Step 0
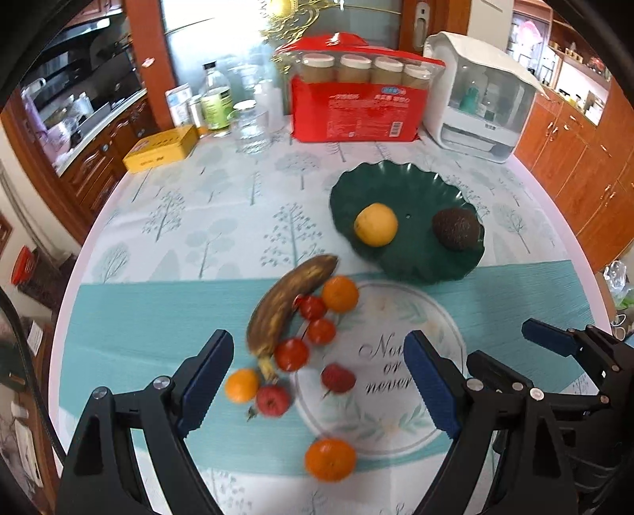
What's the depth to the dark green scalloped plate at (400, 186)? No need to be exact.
Approximately 38 cm
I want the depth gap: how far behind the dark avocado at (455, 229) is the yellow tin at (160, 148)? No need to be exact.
Approximately 14 cm
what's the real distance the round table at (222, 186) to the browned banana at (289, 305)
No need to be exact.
Approximately 27 cm
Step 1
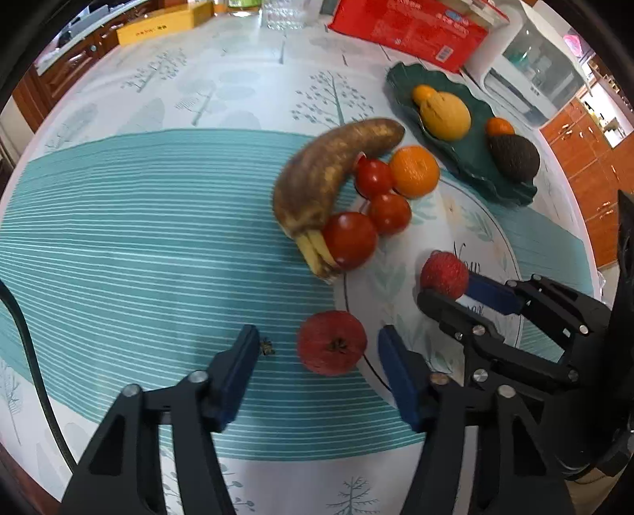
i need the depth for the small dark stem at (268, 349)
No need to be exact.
Approximately 13 cm
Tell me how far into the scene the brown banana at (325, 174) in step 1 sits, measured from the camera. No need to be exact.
Approximately 12 cm
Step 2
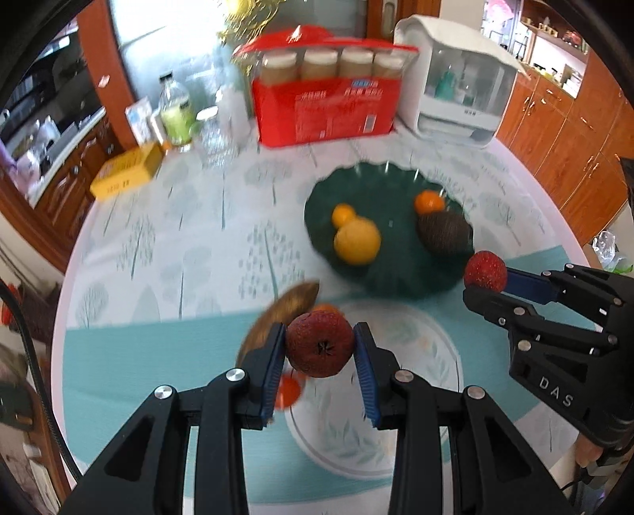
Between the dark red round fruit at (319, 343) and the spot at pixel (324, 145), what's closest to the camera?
The dark red round fruit at (319, 343)
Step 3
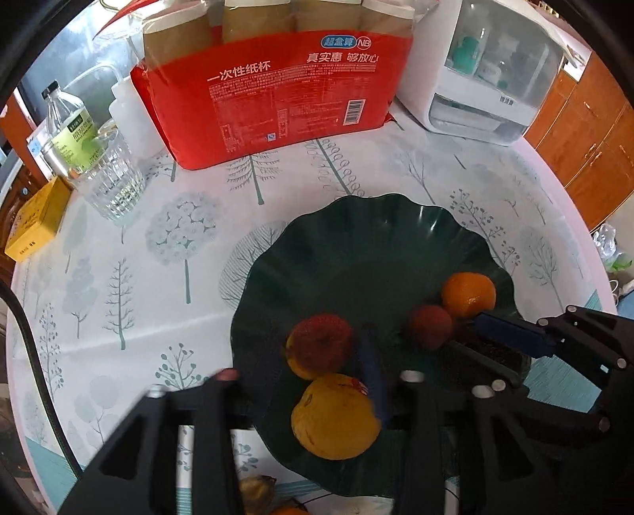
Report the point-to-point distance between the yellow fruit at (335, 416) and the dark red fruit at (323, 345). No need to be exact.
Approximately 4 cm
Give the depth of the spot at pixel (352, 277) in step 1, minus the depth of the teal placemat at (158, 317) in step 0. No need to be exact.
-11 cm
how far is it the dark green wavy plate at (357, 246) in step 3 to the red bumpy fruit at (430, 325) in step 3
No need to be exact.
Approximately 9 cm
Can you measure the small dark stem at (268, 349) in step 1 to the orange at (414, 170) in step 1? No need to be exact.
Approximately 15 cm
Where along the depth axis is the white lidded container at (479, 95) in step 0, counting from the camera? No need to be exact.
Approximately 37 cm
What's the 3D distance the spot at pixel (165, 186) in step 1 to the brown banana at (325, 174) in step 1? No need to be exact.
Approximately 11 cm
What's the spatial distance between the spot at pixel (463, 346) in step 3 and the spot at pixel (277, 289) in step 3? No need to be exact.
Approximately 13 cm
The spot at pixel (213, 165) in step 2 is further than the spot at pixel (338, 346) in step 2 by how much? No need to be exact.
Approximately 31 cm
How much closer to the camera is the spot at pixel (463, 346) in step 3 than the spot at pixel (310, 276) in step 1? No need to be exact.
4 cm
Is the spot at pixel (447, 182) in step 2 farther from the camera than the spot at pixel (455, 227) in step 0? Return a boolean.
True
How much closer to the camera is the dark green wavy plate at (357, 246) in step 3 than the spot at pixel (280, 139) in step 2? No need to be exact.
22 cm
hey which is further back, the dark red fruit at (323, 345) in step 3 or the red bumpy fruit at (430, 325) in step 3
The red bumpy fruit
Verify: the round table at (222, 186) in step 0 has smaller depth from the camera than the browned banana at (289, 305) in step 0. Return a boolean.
False
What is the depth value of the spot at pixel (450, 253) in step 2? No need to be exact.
Approximately 27 cm
